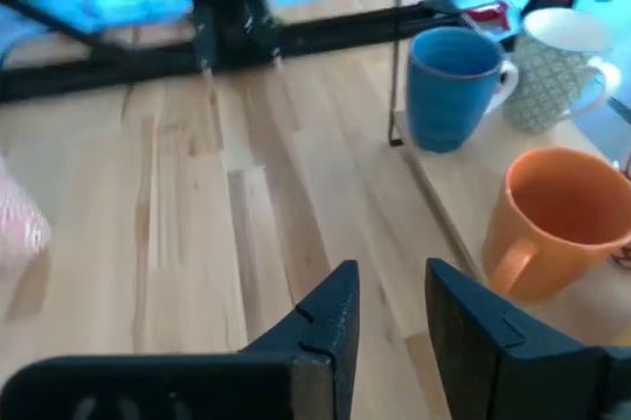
Prompt: Project the centers of the blue mug @ (458,64) and the orange mug @ (567,216) onto the image's horizontal axis. Which end of the resulting interval, left or right, comes from the blue mug @ (458,64)?
Response: left

Prompt: If the picture were flipped upside down, would the blue mug @ (458,64) be below the orange mug @ (567,216)?
Response: yes

Prompt: If the blue mug @ (458,64) were moved halfway toward the orange mug @ (567,216), would it then be left of the orange mug @ (567,216) in the camera's view?
Response: yes

